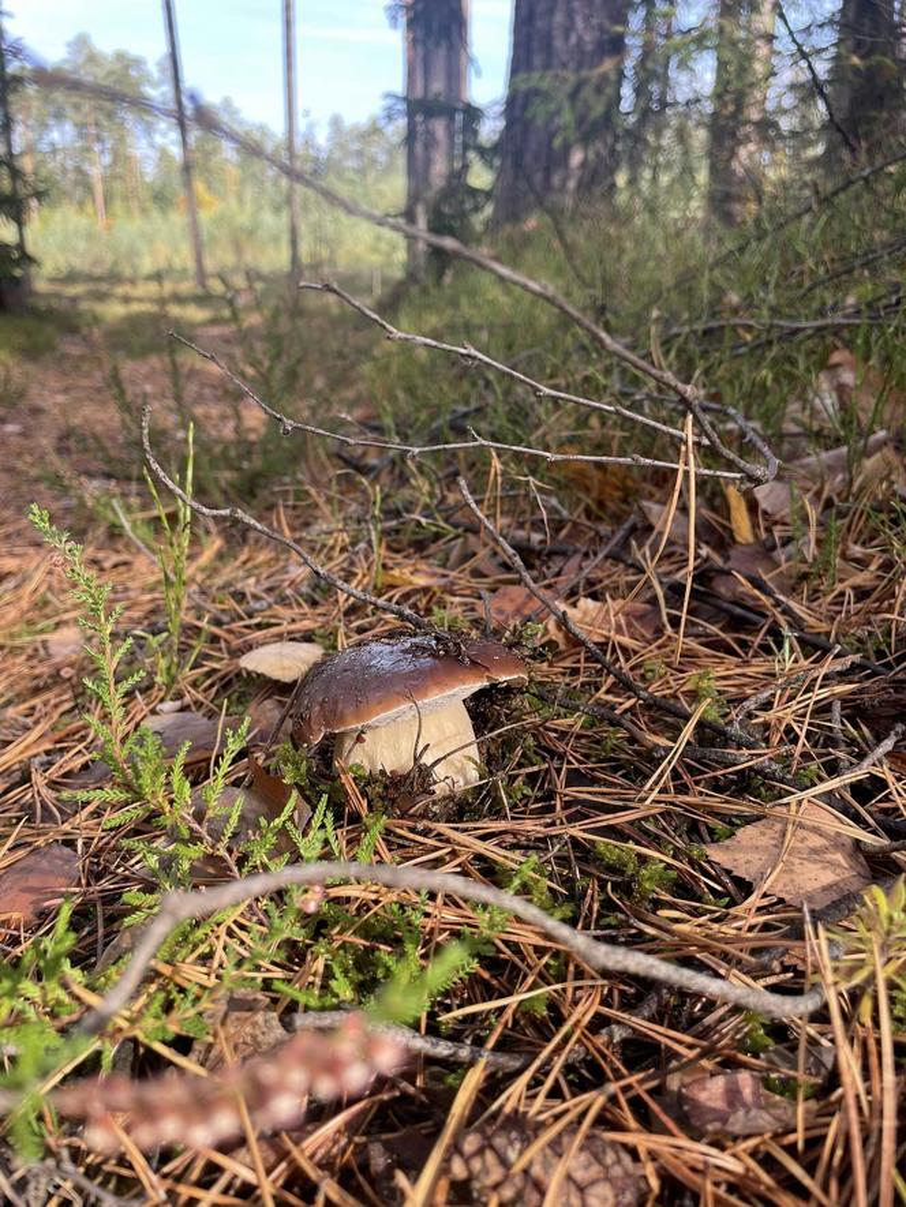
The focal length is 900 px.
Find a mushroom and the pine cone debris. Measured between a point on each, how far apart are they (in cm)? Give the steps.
Mushroom: pixel (403, 705), depth ≈ 25.9 cm
Pine cone debris: pixel (534, 1181), depth ≈ 18.2 cm
Offset in the image plane ≈ 9.3 cm
Depth offset = 25.9 - 18.2 = 7.7 cm
Straight-line distance = √(offset in the image plane² + depth offset²) = √(9.3² + 7.7²) = 12.1 cm
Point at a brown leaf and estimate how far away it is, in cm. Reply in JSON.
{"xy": [797, 857], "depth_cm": 25.4}
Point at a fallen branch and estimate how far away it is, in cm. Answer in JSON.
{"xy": [430, 884], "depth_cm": 15.9}
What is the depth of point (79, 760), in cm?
34.0
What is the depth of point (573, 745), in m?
0.313
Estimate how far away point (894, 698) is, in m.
0.305
